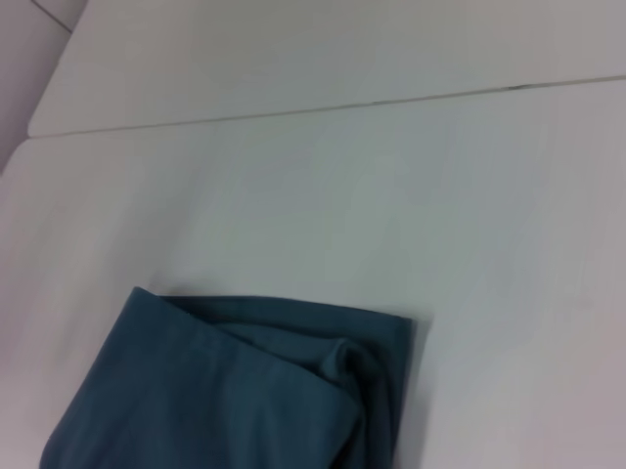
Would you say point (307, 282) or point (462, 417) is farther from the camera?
The farther one is point (307, 282).
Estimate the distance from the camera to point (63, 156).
Around 0.764 meters.
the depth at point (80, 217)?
Point (80, 217) sits about 0.671 meters away.
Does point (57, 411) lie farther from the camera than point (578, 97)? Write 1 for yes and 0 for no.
1
